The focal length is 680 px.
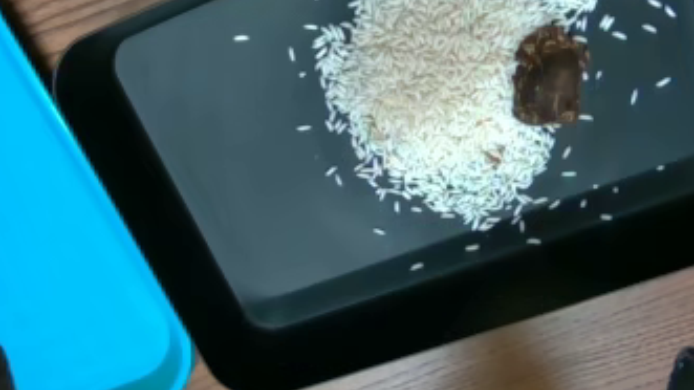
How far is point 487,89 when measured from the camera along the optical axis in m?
0.299

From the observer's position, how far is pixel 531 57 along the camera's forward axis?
286 mm

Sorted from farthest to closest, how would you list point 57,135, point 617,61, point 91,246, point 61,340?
point 61,340
point 91,246
point 57,135
point 617,61

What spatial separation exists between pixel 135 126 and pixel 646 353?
11.16 inches

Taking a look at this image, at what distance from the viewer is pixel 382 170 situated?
0.322m

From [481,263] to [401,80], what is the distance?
10.2 centimetres

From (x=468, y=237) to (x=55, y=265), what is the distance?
210 mm

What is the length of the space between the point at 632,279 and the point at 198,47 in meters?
0.221

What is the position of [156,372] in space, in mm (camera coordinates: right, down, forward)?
(-103, 95, 373)

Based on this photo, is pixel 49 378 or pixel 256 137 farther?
pixel 49 378

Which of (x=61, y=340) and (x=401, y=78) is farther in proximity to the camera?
(x=61, y=340)

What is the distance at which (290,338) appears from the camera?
359mm

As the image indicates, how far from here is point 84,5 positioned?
29.6 centimetres

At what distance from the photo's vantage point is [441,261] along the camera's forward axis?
13.49 inches

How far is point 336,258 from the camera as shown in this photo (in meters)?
0.345

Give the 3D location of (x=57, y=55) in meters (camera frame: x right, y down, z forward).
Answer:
(-0.134, -0.064, 0.306)

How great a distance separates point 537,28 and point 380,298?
154 millimetres

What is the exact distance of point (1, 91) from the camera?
312mm

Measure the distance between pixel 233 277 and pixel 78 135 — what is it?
0.108 meters

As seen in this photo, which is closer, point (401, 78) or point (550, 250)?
point (401, 78)

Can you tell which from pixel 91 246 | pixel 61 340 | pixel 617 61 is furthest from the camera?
pixel 61 340

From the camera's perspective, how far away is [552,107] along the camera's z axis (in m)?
0.283

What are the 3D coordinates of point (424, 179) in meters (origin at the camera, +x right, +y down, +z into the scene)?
(0.036, -0.008, 0.322)
